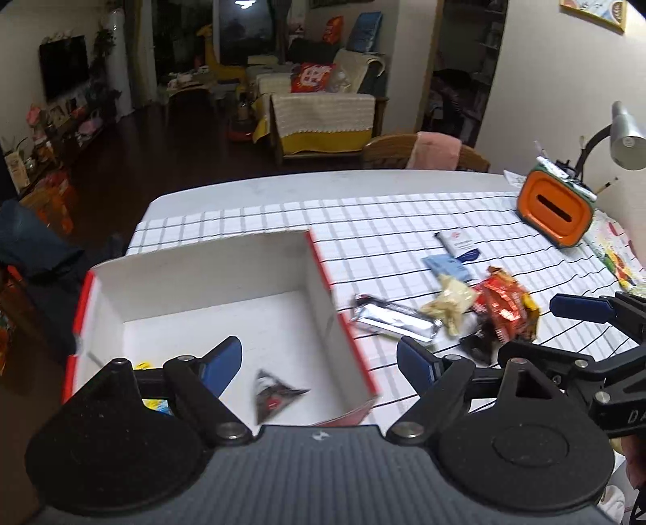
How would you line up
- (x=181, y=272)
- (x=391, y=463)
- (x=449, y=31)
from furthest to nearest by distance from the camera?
(x=449, y=31), (x=181, y=272), (x=391, y=463)

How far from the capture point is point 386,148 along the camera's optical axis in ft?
2.695

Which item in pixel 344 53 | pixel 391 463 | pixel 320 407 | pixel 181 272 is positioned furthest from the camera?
pixel 344 53

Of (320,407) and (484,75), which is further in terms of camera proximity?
(484,75)

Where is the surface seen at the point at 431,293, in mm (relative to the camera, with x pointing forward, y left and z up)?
(435, -168, -38)

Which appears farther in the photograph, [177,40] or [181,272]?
[177,40]

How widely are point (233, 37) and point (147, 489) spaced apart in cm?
498.5

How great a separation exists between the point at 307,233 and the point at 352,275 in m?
0.132

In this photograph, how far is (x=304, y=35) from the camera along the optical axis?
136.04 inches

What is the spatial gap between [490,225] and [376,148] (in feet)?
1.303

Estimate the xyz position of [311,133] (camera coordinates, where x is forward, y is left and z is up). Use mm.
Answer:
(1912, 54, 915)

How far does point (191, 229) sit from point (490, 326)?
0.504 m

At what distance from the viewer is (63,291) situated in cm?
59.5

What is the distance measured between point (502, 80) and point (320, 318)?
1.315 metres

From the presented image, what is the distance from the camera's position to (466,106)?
9.049 feet

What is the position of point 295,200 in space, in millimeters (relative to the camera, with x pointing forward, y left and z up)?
(583, 47, 135)

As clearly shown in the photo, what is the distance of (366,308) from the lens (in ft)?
1.270

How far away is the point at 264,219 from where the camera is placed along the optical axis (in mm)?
535

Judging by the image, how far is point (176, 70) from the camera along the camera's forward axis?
3422mm

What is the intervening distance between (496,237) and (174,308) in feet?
1.965

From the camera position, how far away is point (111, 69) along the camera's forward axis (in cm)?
272.7

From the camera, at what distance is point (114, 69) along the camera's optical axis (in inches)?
108.69

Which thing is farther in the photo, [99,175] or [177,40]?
[177,40]
